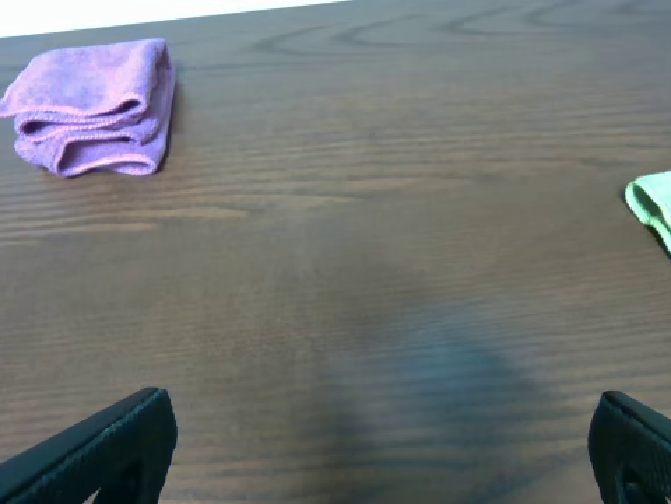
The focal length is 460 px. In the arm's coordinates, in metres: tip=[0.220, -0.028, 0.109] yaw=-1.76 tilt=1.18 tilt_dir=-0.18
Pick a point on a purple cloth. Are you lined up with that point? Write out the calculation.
Purple cloth: pixel (87, 100)
Spot straight below the gripper: below the picture
Offset right in the picture ≈ -0.218 m
Offset up in the picture ≈ 0.267 m
Picture right, in the arm's axes = (cos(yaw), sin(yaw)) = (cos(-1.76), sin(-1.76)) = (-0.188, -0.982)
Picture up, in the arm's axes = (-sin(yaw), cos(yaw)) = (0.982, -0.188)
Move = offset right × picture right + offset up × picture up = -0.218 × (-0.188, -0.982) + 0.267 × (0.982, -0.188) = (0.303, 0.164) m
Target = tip + move = (0.220, -0.028) + (0.303, 0.164) = (0.523, 0.136) m
Distance to move = √(0.303² + 0.164²) = 0.345 m
Lined up (within 0.02 m)? 0.345 ≥ 0.02, so no
